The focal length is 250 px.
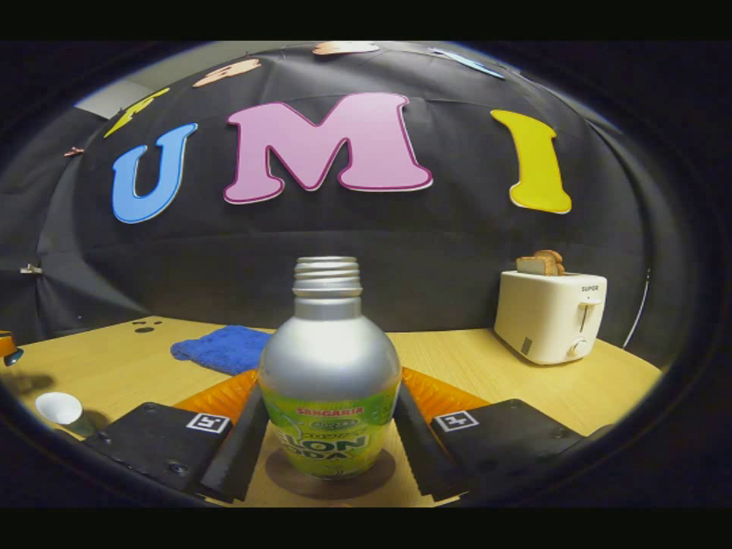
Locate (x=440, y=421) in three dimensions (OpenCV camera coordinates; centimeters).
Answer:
(3.2, 6.3, 7.5)

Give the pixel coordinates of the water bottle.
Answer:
(329, 381)

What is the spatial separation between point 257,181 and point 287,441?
1.420 ft

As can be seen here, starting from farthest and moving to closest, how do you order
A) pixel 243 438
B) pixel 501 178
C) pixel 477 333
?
pixel 477 333, pixel 501 178, pixel 243 438

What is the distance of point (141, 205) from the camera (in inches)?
13.90

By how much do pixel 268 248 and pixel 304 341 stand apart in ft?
1.208

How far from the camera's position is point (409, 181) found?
0.374 meters

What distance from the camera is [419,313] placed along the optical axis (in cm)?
45.3

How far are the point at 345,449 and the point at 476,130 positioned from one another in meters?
0.526

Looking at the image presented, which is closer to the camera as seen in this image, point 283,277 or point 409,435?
point 409,435

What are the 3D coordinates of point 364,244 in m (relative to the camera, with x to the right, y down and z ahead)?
(-0.002, -0.058, 0.409)

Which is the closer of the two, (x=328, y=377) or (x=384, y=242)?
(x=328, y=377)

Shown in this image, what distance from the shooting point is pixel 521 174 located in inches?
14.09

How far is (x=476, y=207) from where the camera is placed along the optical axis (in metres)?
0.384

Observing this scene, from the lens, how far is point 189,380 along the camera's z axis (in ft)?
0.796

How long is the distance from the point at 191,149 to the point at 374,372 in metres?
0.567

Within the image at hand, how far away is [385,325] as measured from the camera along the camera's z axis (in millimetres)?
467

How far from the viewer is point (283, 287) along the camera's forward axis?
17.08 inches
